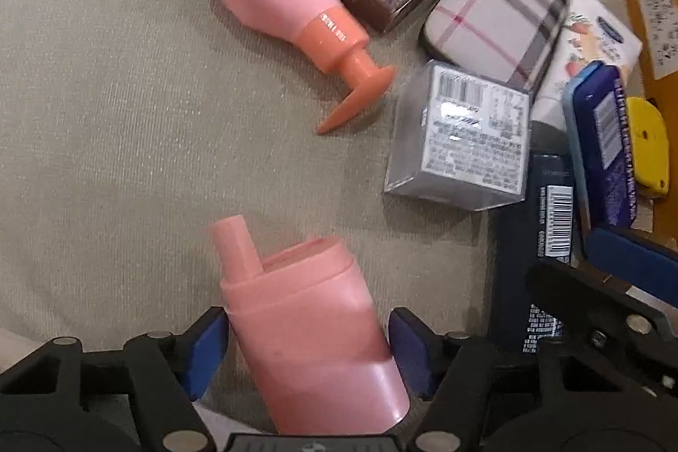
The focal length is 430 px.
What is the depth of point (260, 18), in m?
0.172
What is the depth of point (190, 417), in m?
0.067
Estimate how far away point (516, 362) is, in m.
0.086
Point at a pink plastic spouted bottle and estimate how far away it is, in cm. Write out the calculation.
Pixel: (306, 320)
Edge pixels: (240, 348), (372, 300)
Apparent size = √((372 − 240)² + (348 − 300)²) = 140 px
Actual size ≈ 4.5 cm
Depth = focal length × actual size / apparent size = 430 × 4.5 / 140 = 13.8 cm
